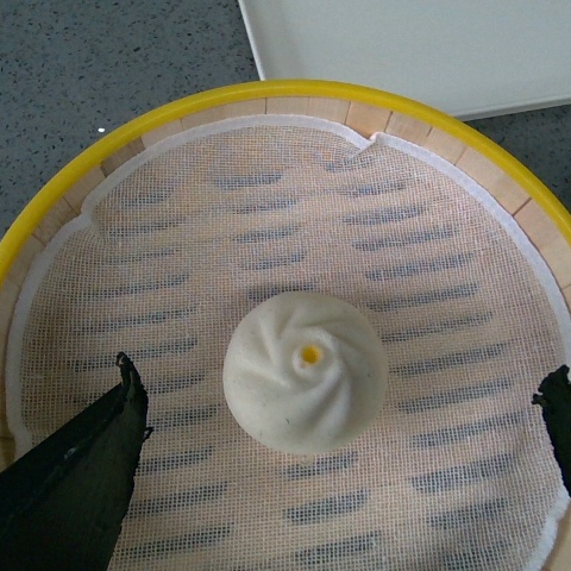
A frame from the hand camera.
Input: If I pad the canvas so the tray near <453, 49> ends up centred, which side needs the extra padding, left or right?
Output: right
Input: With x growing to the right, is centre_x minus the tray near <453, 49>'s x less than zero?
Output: yes
